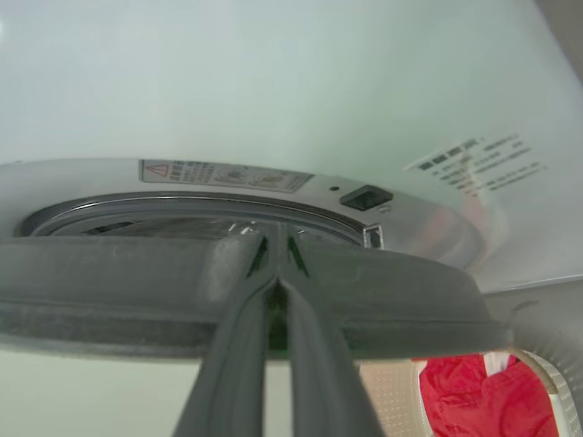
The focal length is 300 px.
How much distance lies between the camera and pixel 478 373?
480mm

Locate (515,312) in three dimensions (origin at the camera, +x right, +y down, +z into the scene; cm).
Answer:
(34.3, 14.4, 47.4)

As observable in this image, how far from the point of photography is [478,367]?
0.484m

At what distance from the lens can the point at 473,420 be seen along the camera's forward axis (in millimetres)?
455

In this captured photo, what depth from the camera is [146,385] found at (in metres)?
0.447

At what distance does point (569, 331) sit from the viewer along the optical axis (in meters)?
0.435

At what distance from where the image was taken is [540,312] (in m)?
0.459

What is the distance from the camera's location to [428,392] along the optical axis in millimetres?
523

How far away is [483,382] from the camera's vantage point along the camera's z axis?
0.468m

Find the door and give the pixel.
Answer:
(67,272)
